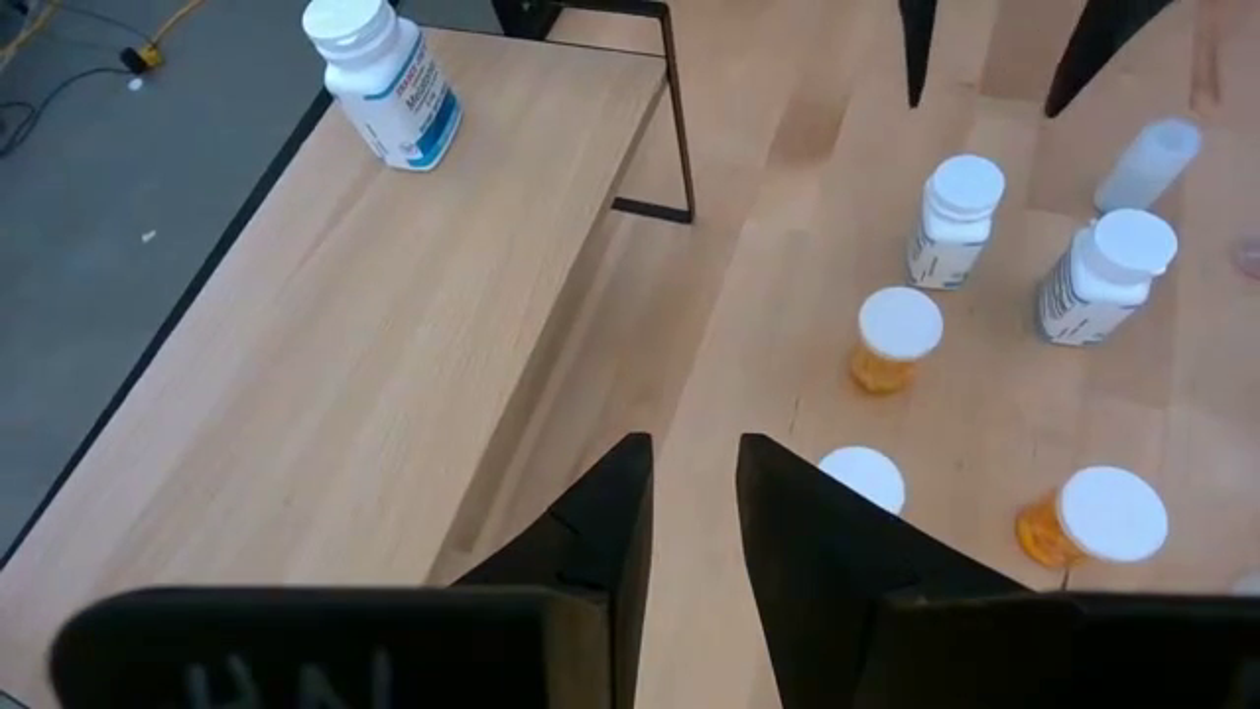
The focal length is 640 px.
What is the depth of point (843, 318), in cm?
44.0
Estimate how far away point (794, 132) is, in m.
0.517
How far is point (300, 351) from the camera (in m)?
0.310
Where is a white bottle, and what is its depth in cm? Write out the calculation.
Location: (386, 85)
Endpoints: (340, 102), (428, 54)
Span in pixels = sqrt((428 - 340)^2 + (102 - 54)^2) = 100 px
Real span ≈ 5.1 cm
Distance from the camera = focal length * real span / span in pixels = 640 * 5.1 / 100 = 32.6 cm
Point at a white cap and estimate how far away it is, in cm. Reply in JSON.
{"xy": [1113, 515], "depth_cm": 30.2}
